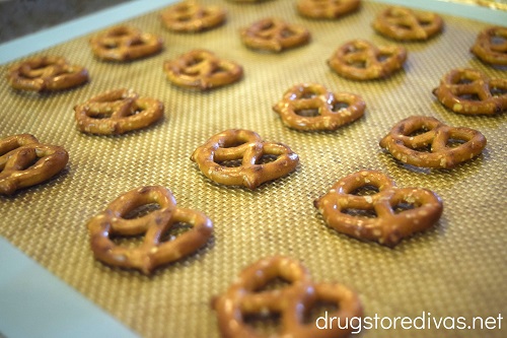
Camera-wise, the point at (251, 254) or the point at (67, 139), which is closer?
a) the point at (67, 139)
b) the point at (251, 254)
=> b)
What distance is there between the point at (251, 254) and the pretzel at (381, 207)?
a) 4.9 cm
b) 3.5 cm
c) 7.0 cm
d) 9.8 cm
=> a)
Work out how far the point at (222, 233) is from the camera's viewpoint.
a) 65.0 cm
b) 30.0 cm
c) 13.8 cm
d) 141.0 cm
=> b)
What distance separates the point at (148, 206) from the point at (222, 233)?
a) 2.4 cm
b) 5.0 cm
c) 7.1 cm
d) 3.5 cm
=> d)
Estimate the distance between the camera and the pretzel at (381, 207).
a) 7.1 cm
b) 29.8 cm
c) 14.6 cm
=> b)
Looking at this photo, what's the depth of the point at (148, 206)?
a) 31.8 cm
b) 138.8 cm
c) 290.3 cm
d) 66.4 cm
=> a)
